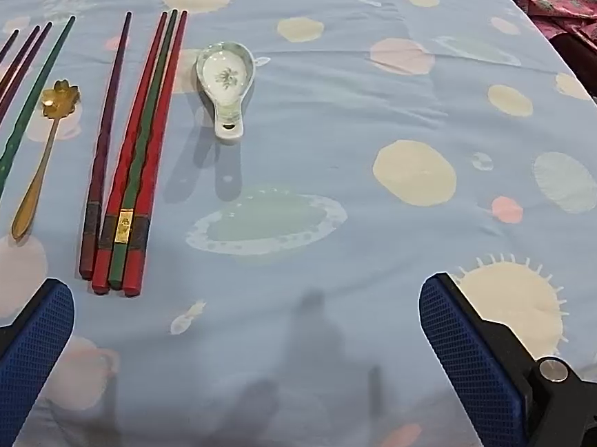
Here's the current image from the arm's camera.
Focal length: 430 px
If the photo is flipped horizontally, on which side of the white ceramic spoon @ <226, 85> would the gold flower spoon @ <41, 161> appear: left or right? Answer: right
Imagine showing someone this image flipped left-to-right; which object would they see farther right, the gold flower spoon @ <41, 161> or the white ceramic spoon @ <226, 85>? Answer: the gold flower spoon
